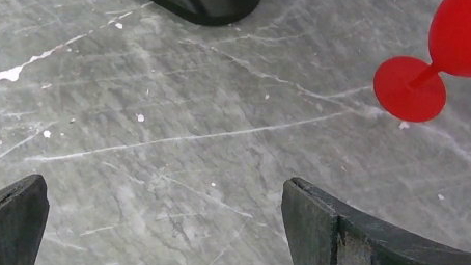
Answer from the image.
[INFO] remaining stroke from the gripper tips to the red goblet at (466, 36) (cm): 15.7
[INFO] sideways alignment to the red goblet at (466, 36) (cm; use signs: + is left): -20.8
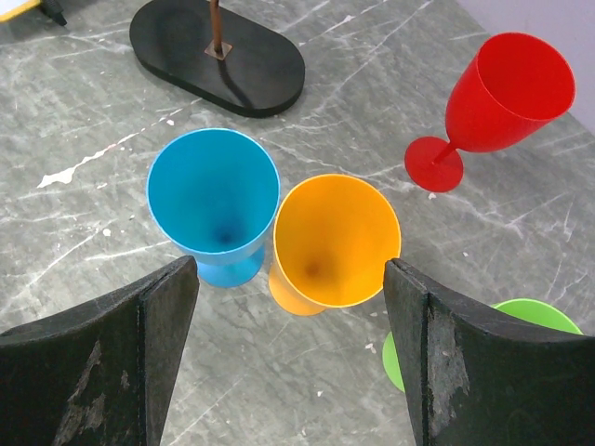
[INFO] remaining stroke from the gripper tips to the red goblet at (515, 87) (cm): 22.4
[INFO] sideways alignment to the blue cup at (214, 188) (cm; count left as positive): 7.0
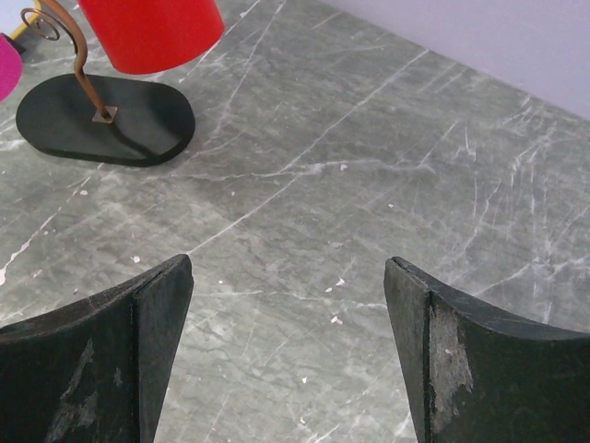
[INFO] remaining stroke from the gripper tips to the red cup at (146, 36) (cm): 14.5
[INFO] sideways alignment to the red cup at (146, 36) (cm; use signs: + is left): 9.3
